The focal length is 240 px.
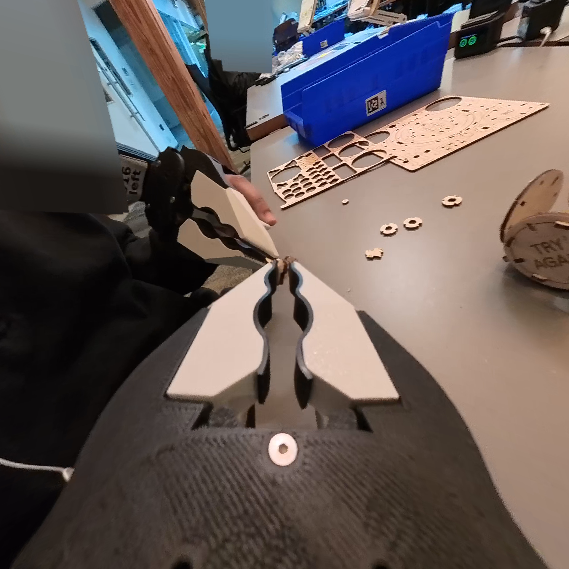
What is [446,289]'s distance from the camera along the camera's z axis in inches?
7.64

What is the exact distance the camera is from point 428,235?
239 mm

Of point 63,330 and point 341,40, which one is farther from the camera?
point 341,40

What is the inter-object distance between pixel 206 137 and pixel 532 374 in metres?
2.047

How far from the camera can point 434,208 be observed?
26.1cm

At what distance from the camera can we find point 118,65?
14.454 feet

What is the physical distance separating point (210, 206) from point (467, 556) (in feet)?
0.652

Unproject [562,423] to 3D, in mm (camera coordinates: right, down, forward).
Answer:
(143, 71, 123)

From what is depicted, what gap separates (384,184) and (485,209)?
127mm

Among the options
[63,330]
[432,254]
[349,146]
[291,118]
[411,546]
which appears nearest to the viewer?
[411,546]

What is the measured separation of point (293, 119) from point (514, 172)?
41.8 centimetres

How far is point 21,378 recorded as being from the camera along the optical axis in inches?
6.22

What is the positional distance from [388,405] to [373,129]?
21.10 inches

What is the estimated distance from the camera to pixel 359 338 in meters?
0.082

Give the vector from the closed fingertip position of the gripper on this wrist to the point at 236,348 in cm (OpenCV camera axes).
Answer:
(-1.5, 3.5, -7.5)

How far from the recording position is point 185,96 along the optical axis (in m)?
1.545

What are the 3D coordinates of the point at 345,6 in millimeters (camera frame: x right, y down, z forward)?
(1055, -4784, 4115)

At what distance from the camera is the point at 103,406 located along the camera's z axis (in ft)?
0.588

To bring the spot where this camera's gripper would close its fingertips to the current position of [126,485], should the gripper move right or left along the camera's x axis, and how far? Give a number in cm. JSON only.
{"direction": "left", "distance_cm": 3.0}

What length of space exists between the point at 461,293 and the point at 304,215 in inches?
8.78

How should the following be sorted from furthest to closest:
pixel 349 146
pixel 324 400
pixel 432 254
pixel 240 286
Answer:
pixel 349 146 → pixel 432 254 → pixel 240 286 → pixel 324 400

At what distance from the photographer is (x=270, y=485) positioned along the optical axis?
4.5cm

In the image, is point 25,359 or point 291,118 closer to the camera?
point 25,359

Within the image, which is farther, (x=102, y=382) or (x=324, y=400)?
(x=102, y=382)

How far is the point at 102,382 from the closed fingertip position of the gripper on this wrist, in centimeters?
17.3

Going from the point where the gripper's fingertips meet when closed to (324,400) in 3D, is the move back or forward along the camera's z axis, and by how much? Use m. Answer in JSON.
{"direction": "back", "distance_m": 0.083}

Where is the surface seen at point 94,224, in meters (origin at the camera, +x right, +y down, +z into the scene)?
(-0.214, -0.067, 0.268)
